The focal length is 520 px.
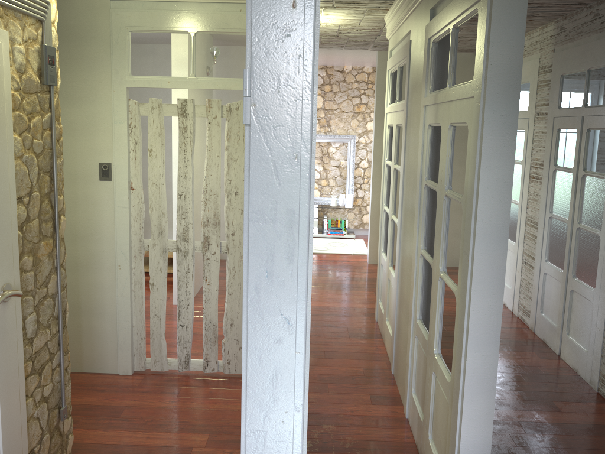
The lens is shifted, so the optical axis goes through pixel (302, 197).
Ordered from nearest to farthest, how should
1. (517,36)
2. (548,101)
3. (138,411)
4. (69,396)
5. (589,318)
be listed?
(517,36)
(69,396)
(138,411)
(589,318)
(548,101)

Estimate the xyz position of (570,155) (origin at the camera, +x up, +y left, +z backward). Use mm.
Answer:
(362, -2314, -4519)

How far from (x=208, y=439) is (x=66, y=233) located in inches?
72.2

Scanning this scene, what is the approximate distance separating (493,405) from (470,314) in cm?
43

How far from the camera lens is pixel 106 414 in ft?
11.5

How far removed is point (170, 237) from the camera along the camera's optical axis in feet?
24.8

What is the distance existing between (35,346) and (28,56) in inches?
52.2

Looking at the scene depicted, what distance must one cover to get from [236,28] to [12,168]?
1.98 m

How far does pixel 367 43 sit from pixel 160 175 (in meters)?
3.73

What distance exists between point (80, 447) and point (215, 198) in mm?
1804

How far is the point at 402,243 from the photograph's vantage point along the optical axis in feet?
13.0

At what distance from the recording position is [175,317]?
17.3 feet

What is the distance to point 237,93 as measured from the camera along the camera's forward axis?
7251 millimetres

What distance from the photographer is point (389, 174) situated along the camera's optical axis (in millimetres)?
5013

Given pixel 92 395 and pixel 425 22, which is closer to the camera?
pixel 425 22

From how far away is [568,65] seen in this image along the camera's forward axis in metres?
4.58

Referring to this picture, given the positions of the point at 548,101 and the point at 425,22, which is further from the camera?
the point at 548,101

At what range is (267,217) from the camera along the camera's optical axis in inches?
38.4

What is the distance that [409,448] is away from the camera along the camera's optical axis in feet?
10.5

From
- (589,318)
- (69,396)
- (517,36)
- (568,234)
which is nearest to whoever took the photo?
(517,36)

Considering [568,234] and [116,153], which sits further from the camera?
[568,234]

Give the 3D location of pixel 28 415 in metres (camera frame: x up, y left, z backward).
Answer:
(-1.00, 1.26, -2.40)

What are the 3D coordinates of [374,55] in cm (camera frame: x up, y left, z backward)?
(210, -107, -776)
